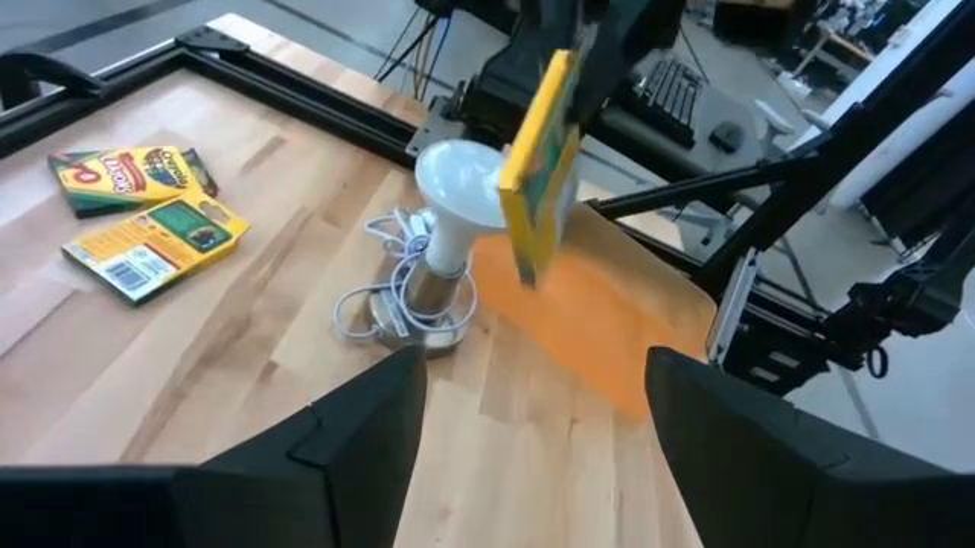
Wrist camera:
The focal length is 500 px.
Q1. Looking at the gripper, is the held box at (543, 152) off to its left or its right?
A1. Should be right.

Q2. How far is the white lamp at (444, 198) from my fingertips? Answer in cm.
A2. Around 25 centimeters, I'd say.

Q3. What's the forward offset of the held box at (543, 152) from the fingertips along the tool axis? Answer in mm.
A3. 111 millimeters along the approach axis.

